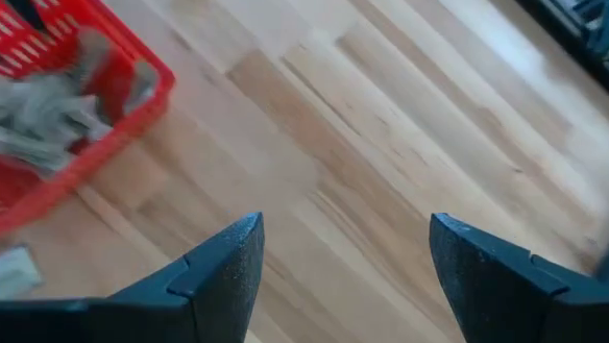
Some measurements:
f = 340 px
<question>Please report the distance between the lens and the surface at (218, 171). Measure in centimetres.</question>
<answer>Roughly 27 cm.</answer>
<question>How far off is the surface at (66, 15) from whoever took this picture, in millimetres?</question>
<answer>Roughly 246 mm.</answer>
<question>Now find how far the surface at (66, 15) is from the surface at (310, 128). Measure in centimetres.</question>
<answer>Roughly 20 cm.</answer>
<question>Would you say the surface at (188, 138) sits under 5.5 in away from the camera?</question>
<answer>No.</answer>
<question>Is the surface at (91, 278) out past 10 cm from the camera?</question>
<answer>Yes.</answer>
